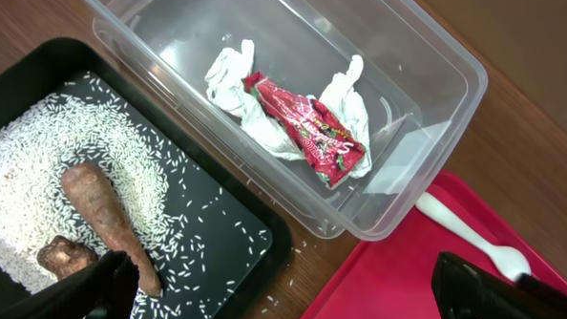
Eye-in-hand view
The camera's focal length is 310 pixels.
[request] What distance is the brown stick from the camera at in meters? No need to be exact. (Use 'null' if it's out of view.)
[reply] 0.25
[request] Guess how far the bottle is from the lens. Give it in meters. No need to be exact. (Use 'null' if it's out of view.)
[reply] null
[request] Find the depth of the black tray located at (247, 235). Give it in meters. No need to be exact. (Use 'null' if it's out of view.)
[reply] 0.29
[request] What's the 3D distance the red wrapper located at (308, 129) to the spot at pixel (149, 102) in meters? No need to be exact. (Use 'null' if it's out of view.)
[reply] 0.15
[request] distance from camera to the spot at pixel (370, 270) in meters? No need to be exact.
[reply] 0.31
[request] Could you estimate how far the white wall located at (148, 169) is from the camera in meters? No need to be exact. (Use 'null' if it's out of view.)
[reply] null
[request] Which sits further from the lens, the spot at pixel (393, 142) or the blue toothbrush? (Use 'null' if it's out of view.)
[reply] null
